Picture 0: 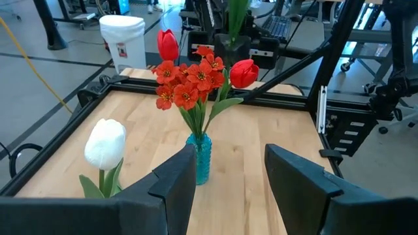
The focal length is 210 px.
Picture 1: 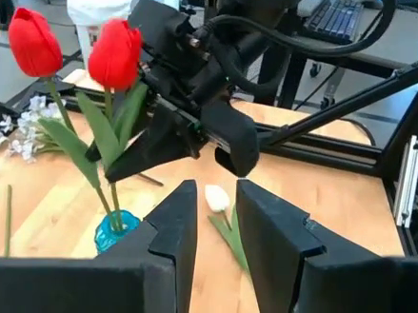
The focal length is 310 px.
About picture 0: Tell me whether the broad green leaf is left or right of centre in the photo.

left

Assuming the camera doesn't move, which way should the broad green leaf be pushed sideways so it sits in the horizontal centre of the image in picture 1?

right

